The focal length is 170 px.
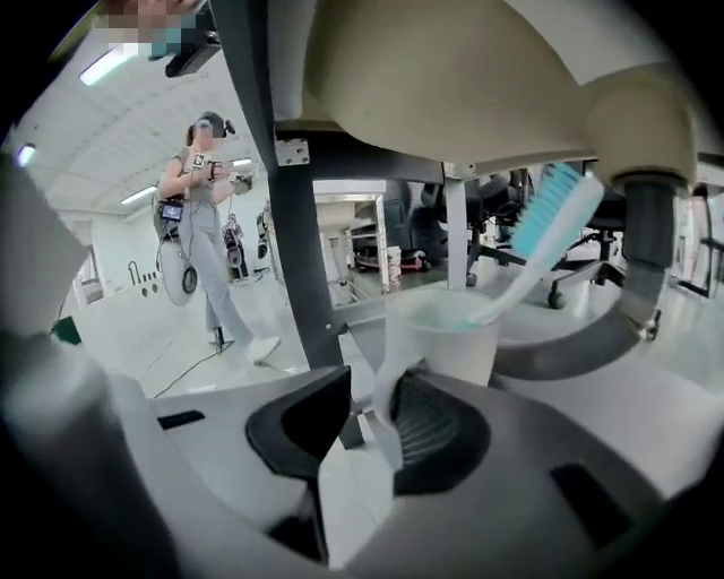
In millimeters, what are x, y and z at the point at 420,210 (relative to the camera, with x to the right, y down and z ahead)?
(348, -469, 1011)

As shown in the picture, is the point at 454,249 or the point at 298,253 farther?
the point at 454,249

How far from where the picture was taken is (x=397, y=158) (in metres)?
0.26

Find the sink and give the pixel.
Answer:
[453,80]

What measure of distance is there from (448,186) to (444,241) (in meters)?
0.81

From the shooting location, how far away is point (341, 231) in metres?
0.89

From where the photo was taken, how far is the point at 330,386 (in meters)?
0.08

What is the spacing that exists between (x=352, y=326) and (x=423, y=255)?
36.49 inches

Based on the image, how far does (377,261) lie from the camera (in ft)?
3.83

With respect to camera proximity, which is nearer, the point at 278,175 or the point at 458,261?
the point at 278,175

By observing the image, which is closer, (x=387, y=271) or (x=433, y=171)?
(x=433, y=171)

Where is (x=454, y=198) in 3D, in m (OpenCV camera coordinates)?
(0.195, -0.189, 0.327)

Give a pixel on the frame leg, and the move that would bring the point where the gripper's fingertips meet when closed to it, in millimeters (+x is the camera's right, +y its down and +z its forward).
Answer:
(287, 225), offset (-107, -139, 122)

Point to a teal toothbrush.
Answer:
(551,215)

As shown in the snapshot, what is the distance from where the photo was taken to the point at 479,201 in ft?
1.99

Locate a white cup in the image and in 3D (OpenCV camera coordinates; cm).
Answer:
(453, 338), at (5.5, 3.4, 9.8)

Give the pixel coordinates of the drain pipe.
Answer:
(647, 255)

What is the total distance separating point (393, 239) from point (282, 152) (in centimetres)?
90.3

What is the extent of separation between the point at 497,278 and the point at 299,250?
0.94 m

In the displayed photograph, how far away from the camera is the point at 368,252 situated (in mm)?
1243

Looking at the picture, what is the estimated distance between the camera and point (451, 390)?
0.211ft

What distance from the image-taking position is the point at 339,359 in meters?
0.31

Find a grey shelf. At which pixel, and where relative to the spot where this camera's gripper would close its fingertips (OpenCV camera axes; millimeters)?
(360, 319), offset (-3, 11, 195)
